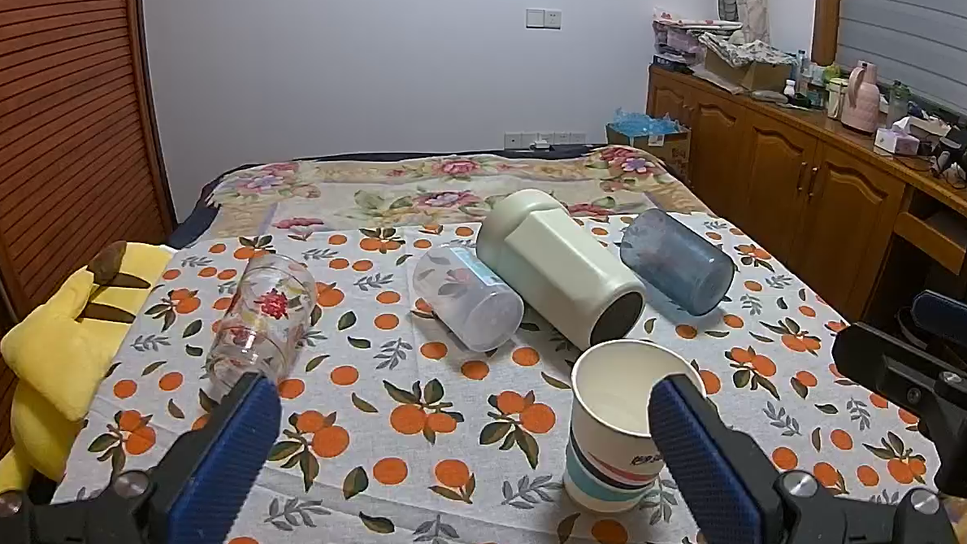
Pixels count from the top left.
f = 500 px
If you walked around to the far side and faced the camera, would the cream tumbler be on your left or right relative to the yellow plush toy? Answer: Left
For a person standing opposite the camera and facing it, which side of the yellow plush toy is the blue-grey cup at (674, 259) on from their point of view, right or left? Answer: Left
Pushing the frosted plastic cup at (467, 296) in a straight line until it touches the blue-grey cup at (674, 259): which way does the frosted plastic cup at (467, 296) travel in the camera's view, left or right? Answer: Right
